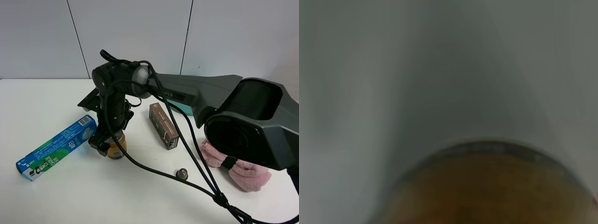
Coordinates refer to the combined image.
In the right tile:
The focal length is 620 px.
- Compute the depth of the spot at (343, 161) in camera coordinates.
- approximately 16.2 cm
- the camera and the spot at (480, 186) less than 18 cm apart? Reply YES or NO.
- YES
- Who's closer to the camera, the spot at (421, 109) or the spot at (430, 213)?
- the spot at (430, 213)
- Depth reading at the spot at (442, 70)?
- approximately 15.4 cm
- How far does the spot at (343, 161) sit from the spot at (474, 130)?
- approximately 3.5 cm
